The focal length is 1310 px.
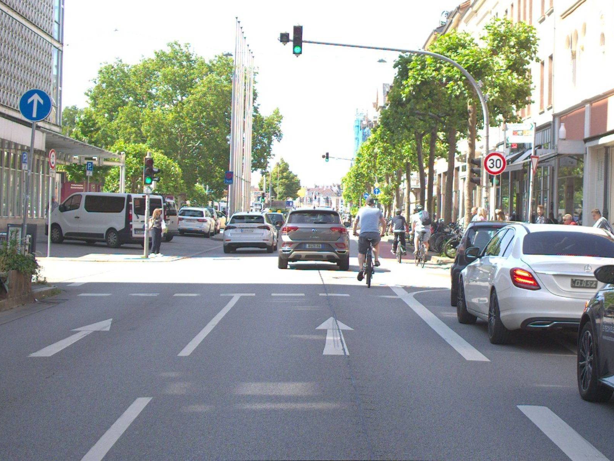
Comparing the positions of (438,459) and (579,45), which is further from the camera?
(579,45)

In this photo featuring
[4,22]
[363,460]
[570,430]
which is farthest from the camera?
[4,22]

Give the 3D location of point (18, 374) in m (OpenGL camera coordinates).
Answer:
(-2.63, -1.31, -12.06)

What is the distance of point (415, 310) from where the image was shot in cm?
2019

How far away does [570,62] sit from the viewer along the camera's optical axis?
175 feet

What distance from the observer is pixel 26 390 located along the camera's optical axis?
11102mm

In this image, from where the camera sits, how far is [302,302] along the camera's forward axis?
69.6 feet

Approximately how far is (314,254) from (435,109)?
20.8 m

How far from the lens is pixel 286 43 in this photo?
37.2 m

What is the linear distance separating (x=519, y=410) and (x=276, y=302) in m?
11.2

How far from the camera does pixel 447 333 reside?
16588mm

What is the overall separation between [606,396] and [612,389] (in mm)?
224

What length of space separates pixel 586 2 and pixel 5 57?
23.1m

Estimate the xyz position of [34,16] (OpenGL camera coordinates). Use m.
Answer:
(-12.02, 9.37, -58.18)

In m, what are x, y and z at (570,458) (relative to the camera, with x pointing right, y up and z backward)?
(1.64, -1.41, -8.18)

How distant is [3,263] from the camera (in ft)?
67.8

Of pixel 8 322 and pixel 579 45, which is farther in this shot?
pixel 579 45

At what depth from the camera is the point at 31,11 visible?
5736 cm

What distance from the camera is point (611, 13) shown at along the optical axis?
153ft

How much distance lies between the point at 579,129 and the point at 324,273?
80.6ft

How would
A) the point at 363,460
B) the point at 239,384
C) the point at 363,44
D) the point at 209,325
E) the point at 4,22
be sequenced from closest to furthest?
the point at 363,460 → the point at 239,384 → the point at 209,325 → the point at 363,44 → the point at 4,22

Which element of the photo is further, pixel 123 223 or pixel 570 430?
pixel 123 223

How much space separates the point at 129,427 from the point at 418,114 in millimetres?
47497
